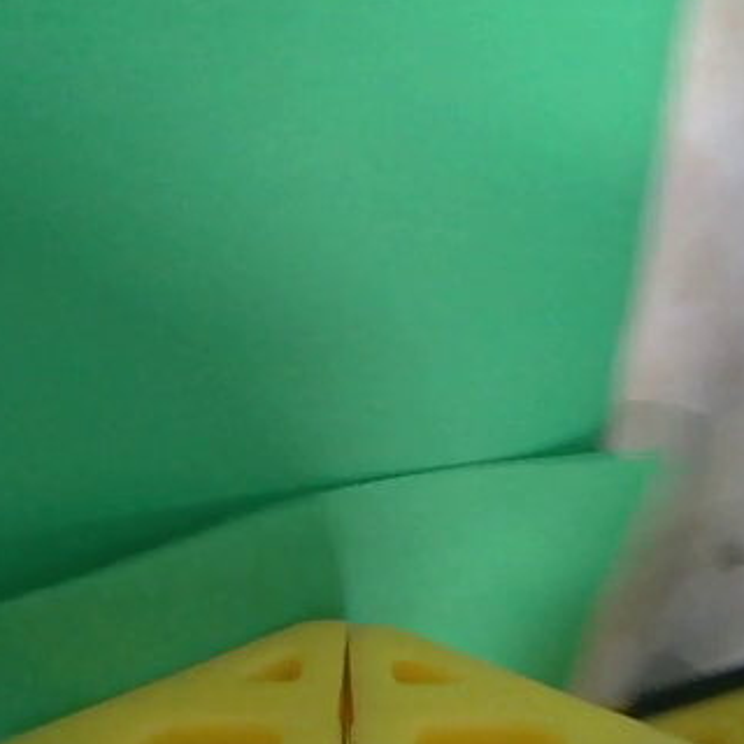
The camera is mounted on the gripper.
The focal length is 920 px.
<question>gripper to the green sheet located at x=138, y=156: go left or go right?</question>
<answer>left</answer>
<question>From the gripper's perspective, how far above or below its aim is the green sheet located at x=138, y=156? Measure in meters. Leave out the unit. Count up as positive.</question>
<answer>0.053</answer>
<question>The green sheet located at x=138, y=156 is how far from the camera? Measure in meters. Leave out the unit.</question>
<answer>0.070</answer>
